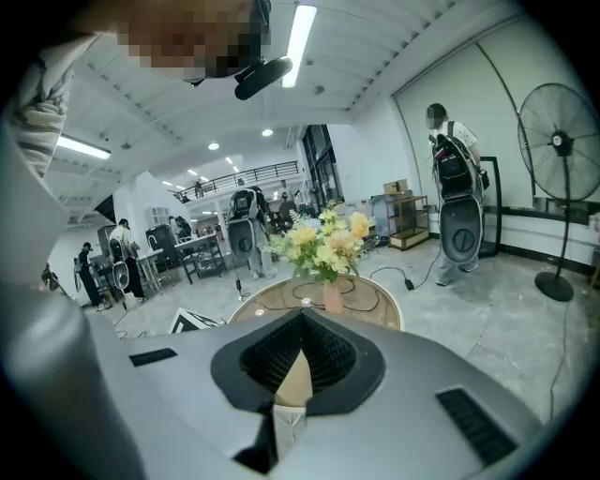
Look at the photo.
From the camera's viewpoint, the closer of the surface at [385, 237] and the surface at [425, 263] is the surface at [425, 263].
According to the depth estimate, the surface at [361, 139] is 2.6 m from the camera.
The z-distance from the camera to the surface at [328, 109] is 2.4 m.
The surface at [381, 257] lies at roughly 1.7 m from the camera.
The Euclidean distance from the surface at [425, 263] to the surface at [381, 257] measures 0.5 m.
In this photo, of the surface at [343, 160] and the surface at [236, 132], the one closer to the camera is the surface at [236, 132].
